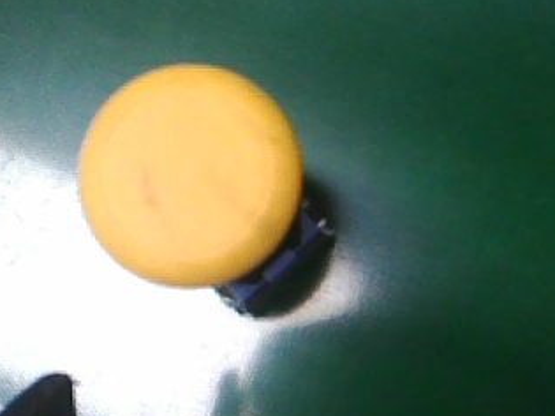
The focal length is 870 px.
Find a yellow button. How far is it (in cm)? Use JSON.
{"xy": [189, 170], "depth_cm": 14.6}
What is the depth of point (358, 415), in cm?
21.1
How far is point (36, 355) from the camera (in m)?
0.216
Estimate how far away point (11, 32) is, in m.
0.230
